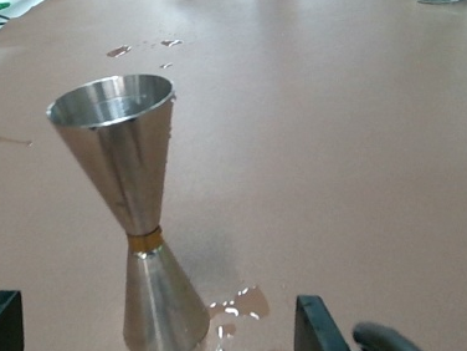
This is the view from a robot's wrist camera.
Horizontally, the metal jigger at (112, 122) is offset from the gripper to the left.
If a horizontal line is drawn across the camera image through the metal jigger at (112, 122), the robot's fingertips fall below it.
